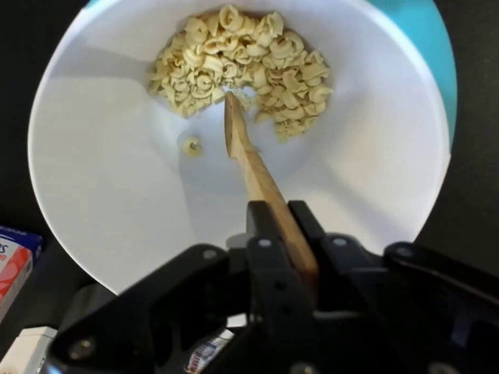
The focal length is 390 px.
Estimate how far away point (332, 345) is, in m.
0.087
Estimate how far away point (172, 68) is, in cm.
35.5
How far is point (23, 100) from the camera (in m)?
0.424
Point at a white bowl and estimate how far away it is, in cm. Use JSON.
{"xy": [137, 201], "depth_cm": 38.3}
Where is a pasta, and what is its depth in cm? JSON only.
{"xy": [235, 51], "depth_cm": 31.9}
